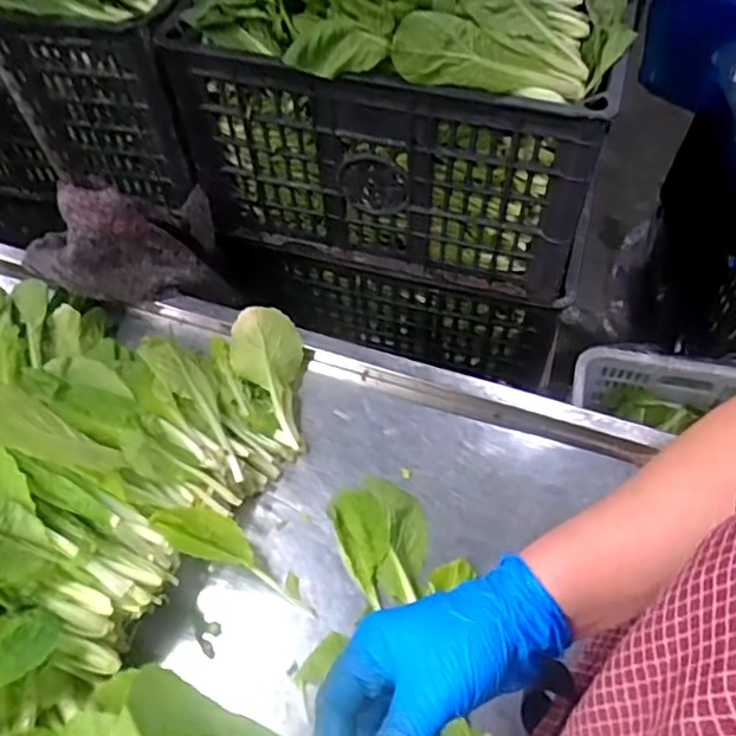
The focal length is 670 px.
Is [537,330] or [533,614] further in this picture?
[537,330]

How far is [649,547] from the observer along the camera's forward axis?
13.82 inches

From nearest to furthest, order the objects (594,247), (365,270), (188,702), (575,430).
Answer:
(188,702), (575,430), (365,270), (594,247)

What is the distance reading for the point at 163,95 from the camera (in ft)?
2.538

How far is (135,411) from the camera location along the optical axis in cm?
55.9

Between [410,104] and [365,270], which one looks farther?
[365,270]

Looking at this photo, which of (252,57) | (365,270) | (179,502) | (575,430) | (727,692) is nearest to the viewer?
(727,692)

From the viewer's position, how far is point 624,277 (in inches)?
60.65

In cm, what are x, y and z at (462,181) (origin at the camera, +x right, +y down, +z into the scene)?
(10.2, -20.2, 73.2)

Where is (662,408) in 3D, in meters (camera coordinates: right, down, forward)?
(0.544, 0.075, 1.247)

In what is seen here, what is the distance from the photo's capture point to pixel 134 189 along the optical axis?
897mm

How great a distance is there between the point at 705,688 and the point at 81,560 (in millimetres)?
400

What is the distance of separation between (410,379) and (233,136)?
36.1 cm

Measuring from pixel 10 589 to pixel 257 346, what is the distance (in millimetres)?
287

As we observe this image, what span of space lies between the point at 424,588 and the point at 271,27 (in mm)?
537

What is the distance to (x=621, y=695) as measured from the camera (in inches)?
11.10

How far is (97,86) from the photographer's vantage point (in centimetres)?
77.5

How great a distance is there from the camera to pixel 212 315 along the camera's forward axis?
0.680m

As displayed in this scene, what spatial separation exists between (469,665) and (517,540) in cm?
24.4

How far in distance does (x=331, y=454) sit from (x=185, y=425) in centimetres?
13.3

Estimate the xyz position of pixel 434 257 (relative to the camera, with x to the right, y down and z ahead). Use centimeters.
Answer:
(8.5, -14.0, 85.4)

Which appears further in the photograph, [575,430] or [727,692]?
[575,430]

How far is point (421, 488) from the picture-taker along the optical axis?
0.594 meters
